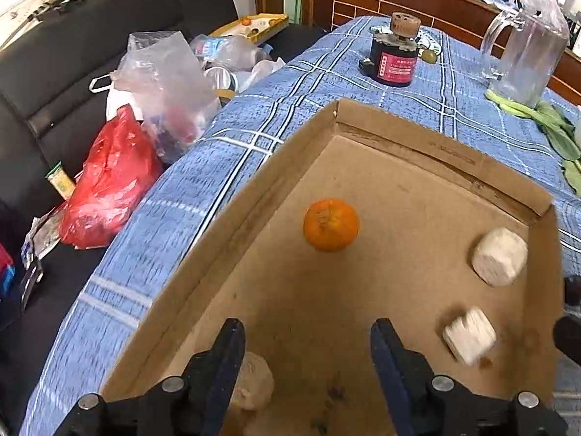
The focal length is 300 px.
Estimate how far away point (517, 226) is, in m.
0.212
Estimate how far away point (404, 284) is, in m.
0.179
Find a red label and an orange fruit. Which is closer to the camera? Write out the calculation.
Red label: pixel (395, 69), depth ≈ 29.4 cm
Orange fruit: pixel (329, 229), depth ≈ 17.1 cm
Comparison: 17.1 < 29.4
Closer to the camera: orange fruit
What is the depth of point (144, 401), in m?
0.064
